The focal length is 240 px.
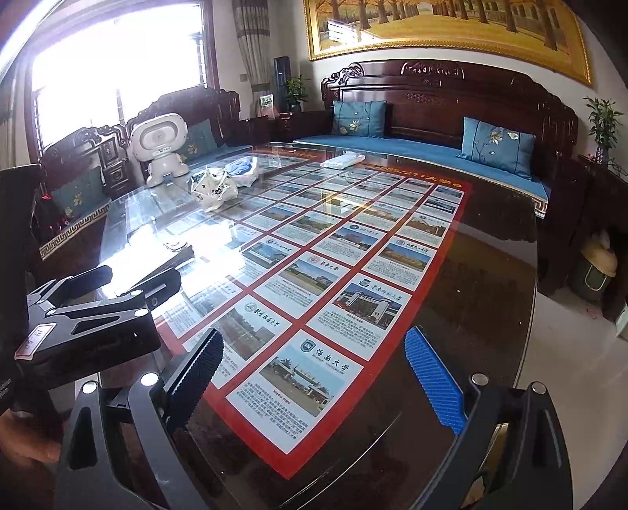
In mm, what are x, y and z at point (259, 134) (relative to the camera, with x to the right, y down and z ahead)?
(-415, -1004, 1655)

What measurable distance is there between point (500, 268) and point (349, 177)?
0.434m

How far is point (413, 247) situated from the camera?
322 millimetres

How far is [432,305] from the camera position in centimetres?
23.5

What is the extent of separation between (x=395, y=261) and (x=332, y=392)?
188 mm

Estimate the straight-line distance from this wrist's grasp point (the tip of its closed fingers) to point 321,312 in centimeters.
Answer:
11.5

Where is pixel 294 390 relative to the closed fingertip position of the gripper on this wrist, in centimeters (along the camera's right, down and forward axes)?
(-1.6, 6.7, 4.8)

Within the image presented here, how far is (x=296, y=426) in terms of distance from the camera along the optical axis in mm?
152

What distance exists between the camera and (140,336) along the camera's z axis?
86 mm

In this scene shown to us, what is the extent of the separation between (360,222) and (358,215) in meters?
0.025

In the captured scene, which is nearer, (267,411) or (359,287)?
(267,411)

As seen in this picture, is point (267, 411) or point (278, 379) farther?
point (278, 379)

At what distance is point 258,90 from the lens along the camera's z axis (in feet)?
6.624

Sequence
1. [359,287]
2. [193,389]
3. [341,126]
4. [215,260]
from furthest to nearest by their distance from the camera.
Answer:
[341,126]
[215,260]
[359,287]
[193,389]

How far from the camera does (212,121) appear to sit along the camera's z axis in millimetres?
1805

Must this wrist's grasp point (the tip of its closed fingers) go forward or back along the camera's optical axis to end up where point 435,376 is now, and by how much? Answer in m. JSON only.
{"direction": "back", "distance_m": 0.050}

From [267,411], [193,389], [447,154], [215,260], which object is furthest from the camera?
[447,154]

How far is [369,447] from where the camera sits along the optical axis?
133mm

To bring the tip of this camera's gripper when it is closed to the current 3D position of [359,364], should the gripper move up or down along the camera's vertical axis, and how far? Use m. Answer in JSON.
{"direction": "down", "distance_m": 0.051}

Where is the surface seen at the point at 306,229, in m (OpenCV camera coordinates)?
(-0.009, -0.054, 0.383)

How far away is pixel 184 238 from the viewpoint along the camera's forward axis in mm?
405

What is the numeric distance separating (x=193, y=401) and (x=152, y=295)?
7.2 centimetres

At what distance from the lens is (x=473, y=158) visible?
3.634 feet

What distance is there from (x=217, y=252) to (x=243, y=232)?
6.4 centimetres

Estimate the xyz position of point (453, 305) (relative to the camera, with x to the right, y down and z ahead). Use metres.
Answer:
(0.155, 0.046, 0.230)

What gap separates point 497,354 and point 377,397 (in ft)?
0.429

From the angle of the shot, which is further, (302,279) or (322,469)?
(302,279)
